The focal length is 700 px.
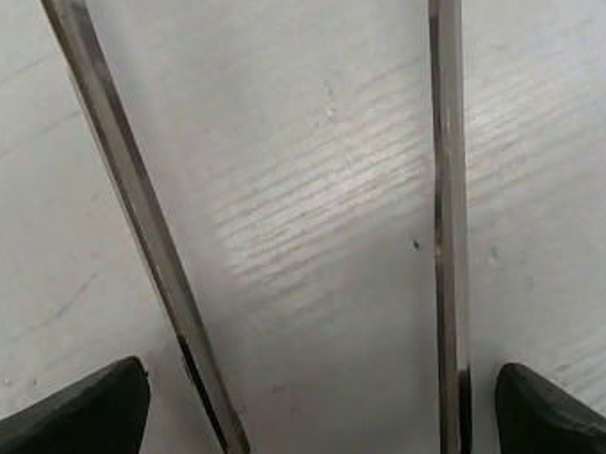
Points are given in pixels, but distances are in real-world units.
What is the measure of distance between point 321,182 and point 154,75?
0.04m

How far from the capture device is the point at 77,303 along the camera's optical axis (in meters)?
0.16

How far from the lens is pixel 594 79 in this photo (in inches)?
5.73

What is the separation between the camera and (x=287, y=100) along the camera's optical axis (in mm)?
153

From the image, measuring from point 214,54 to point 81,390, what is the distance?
76 millimetres

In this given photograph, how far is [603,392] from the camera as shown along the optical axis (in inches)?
5.61

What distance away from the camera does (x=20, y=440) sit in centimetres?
10.0

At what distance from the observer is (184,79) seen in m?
0.16

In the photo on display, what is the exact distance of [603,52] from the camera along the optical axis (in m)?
0.15

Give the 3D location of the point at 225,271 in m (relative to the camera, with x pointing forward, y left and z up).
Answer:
(0.153, 0.017, -0.010)

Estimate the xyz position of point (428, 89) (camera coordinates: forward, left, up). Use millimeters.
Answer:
(150, -27, 29)

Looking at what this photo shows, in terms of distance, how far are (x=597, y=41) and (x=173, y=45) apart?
89 millimetres

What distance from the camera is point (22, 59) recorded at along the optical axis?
0.16 metres

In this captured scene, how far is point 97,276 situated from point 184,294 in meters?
0.02

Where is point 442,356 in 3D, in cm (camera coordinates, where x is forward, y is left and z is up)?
(14.7, -3.0, -2.8)

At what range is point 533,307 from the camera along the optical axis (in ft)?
0.48

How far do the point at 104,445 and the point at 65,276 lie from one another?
0.04 metres

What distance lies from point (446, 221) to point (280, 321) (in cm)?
4.2
